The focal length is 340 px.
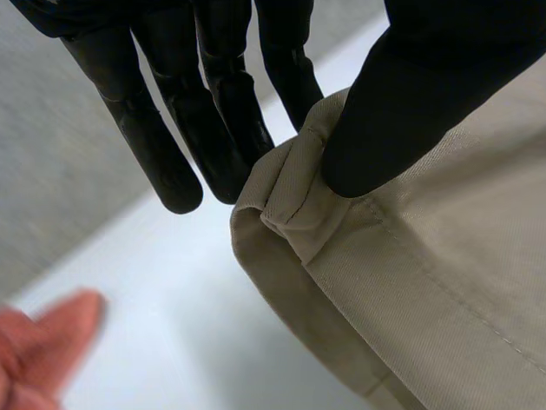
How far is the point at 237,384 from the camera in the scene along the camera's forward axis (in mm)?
215

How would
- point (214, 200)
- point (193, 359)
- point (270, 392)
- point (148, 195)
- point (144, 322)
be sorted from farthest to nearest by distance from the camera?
point (148, 195)
point (214, 200)
point (144, 322)
point (193, 359)
point (270, 392)

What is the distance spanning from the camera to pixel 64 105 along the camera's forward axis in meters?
0.498

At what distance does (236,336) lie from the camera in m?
0.244

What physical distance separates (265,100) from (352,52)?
209 millimetres

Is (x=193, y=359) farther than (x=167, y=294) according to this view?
No

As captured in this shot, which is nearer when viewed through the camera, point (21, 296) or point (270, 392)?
point (270, 392)

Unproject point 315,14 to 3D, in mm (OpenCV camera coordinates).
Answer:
(90, -401, 715)

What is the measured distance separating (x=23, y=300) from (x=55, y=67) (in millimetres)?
345

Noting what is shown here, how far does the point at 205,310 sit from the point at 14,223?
0.388m

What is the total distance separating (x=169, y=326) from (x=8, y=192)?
1.210 ft

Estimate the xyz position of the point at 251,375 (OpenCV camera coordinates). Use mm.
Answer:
(-14, 108, 215)

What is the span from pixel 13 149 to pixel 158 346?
0.389 metres

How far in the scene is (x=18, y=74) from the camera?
462mm

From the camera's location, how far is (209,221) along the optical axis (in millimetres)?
403

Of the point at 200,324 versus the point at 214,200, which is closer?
the point at 200,324

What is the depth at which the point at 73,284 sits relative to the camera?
456 millimetres

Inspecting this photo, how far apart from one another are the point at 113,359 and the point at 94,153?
0.354 metres

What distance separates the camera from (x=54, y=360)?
0.298 metres

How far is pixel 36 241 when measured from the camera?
0.510 m

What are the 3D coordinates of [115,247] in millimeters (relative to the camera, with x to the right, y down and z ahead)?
(-227, 62, 487)

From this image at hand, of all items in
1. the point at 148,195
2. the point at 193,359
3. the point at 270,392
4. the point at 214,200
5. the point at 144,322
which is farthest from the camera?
the point at 148,195

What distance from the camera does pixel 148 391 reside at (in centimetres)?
24.4
